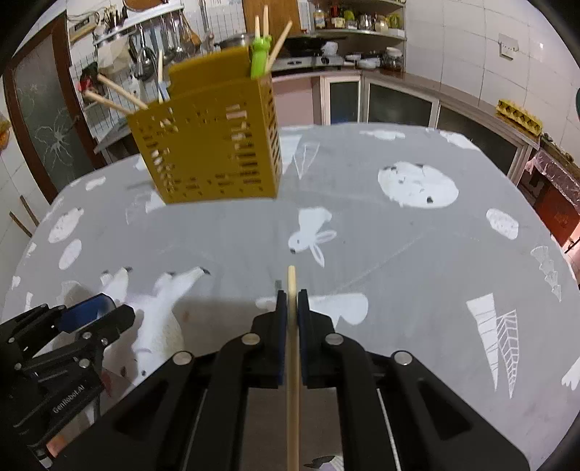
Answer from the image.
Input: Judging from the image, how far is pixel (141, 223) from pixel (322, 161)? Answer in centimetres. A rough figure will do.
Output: 25
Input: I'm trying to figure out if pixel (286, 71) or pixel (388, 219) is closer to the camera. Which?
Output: pixel (388, 219)
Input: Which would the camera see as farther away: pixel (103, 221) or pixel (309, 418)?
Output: pixel (103, 221)
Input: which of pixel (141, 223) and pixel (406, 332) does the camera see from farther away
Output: pixel (141, 223)
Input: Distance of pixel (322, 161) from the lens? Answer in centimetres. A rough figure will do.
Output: 28
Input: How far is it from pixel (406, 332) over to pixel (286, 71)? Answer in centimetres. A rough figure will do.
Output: 128
